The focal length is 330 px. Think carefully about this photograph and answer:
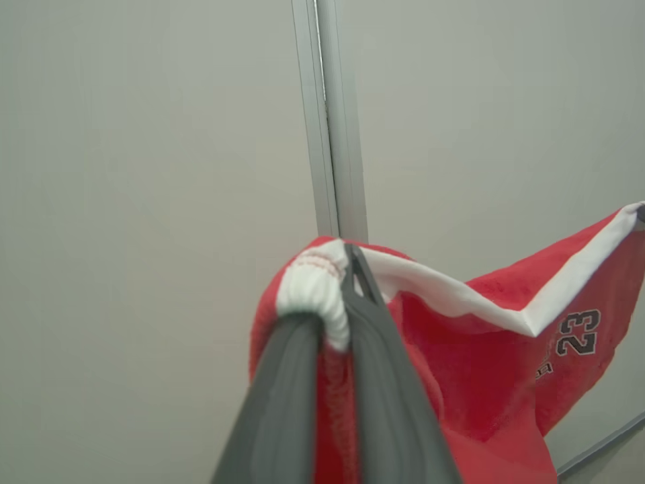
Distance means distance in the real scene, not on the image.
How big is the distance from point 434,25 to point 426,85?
0.281 feet

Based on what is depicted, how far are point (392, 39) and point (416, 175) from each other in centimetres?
17.5

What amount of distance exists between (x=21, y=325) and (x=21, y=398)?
0.221 feet

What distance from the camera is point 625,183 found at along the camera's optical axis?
1.891ft

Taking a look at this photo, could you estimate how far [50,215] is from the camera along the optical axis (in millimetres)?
297

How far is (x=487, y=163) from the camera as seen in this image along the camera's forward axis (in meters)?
0.457

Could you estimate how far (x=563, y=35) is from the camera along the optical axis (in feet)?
1.632

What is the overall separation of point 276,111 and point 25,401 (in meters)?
0.365

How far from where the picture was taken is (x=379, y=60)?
1.314 feet

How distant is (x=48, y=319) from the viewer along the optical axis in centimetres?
30.2

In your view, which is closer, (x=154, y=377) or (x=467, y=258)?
(x=154, y=377)

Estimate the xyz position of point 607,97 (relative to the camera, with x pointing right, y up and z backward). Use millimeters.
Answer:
(519, 265, -548)

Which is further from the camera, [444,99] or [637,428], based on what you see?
[637,428]

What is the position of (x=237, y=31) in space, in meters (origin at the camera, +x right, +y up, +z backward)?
(-0.090, 0.222, -0.343)

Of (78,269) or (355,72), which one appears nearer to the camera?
(78,269)

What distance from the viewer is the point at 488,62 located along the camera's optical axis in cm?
44.3

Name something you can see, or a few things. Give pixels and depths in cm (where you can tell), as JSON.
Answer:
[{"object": "garment", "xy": [482, 363]}, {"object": "aluminium post", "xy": [332, 134], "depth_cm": 38.9}]

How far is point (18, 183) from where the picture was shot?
0.944 feet
